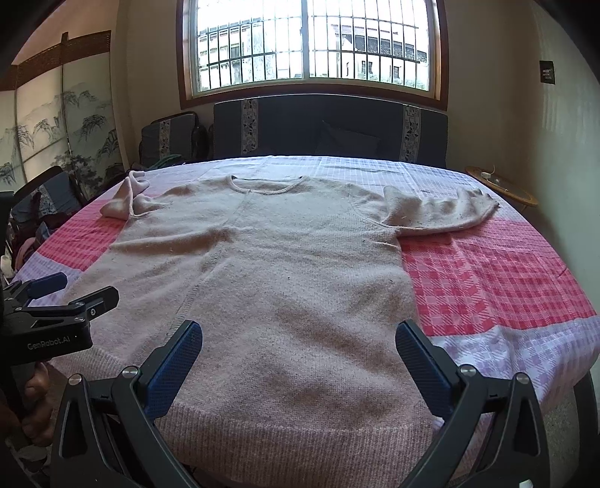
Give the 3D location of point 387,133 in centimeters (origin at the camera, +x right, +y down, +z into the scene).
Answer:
(52.4, -72.1, 115.7)

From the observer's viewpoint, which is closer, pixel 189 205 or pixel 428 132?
pixel 189 205

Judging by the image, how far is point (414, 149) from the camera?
3.833ft

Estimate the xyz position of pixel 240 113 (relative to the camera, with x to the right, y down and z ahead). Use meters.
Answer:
(-0.381, -0.926, 1.269)

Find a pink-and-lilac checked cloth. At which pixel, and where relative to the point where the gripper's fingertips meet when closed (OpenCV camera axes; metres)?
(487,270), offset (0.260, -0.016, 0.112)

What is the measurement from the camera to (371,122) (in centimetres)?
114.8

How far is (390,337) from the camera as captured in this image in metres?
0.18

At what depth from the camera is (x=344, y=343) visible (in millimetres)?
178

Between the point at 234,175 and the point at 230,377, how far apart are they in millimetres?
500

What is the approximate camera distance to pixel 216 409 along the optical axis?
131 millimetres

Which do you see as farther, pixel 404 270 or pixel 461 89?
pixel 461 89

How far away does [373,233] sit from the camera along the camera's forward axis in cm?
29.8

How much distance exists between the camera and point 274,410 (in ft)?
0.44

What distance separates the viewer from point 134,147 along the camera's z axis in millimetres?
1604

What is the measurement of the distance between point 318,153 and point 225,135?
25.38 inches

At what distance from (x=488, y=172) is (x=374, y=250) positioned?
148.8 cm

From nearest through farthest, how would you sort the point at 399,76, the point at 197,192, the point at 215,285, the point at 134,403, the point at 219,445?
the point at 134,403
the point at 219,445
the point at 215,285
the point at 197,192
the point at 399,76

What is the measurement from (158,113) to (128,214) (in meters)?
1.77
